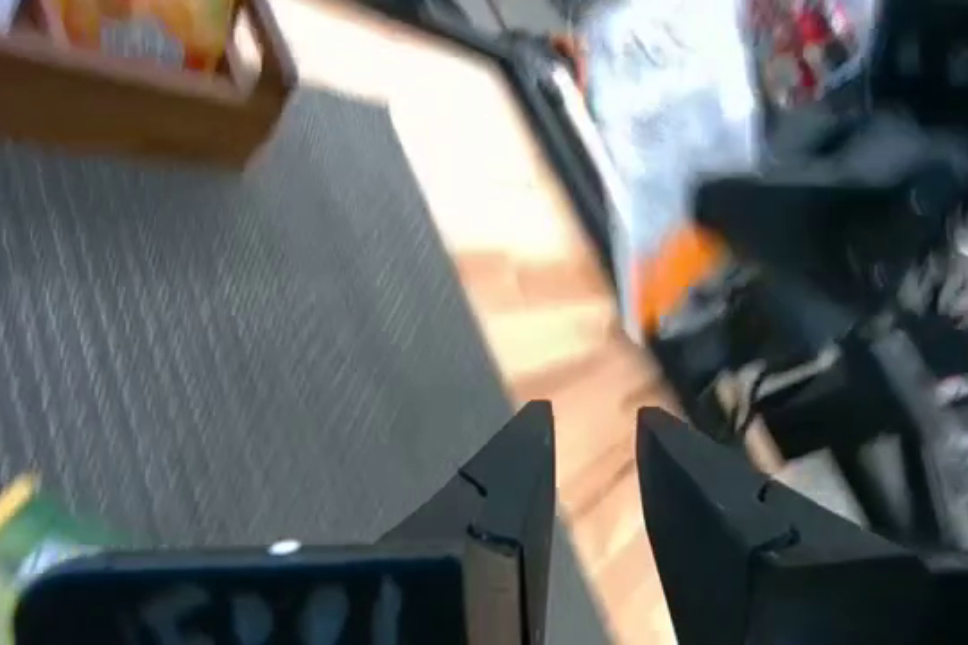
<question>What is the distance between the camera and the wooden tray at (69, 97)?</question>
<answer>209 millimetres.</answer>
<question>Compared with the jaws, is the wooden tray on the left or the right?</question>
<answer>Left.</answer>
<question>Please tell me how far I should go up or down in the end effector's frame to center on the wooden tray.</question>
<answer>Up by 63 millimetres.</answer>
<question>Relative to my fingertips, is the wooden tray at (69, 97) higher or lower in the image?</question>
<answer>Higher.</answer>
